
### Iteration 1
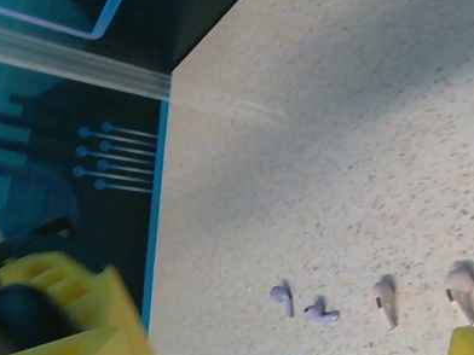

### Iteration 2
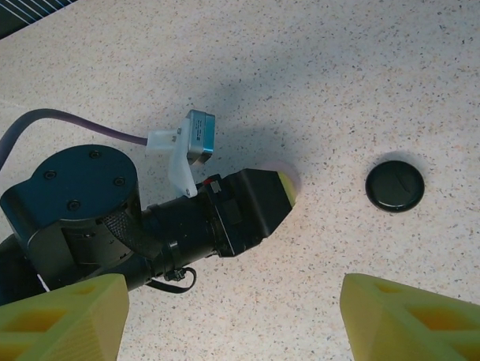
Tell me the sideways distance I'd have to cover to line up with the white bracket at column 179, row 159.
left by 0.043 m
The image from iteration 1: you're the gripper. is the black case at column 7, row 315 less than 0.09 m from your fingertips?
yes
